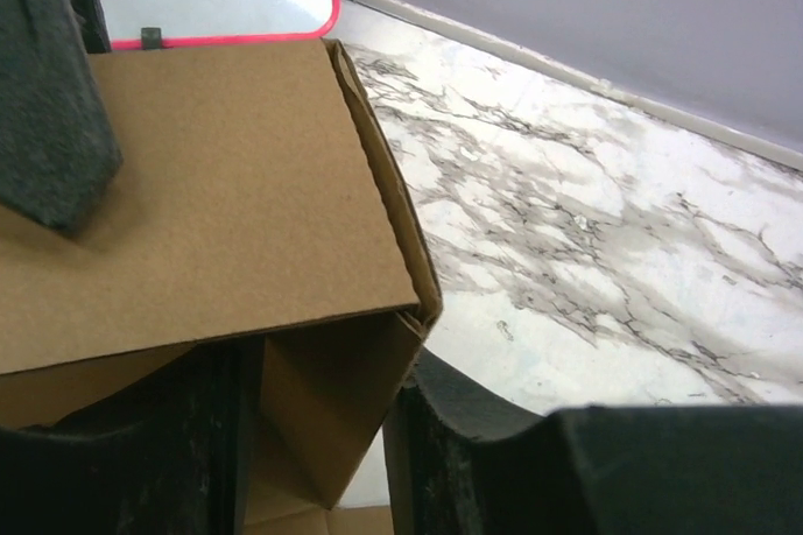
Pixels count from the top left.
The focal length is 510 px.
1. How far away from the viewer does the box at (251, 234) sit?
7.0cm.
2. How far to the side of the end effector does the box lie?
0.6cm to the left.
